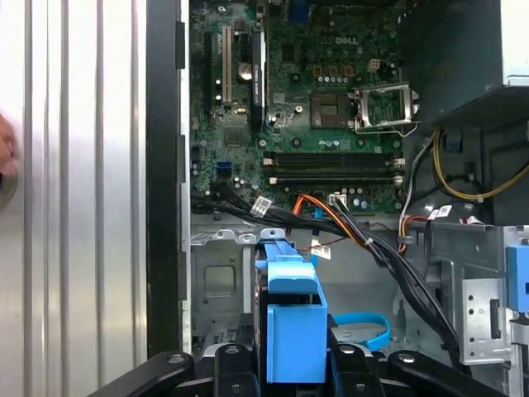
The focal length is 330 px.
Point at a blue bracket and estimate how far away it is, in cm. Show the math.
Position in the image: (296, 327)
Endpoints: (267, 314), (327, 309)
Size in the image = √((327 − 267)² + (314 − 309)²) = 60 px
Physical size ≈ 2.0 cm
Distance = focal length × physical size / size in the image = 330 × 2.0 / 60 = 11.0 cm
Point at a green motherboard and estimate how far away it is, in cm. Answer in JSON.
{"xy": [285, 144], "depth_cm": 37.3}
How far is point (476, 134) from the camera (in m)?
0.396
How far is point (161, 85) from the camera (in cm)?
20.9
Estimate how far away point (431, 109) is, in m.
0.336
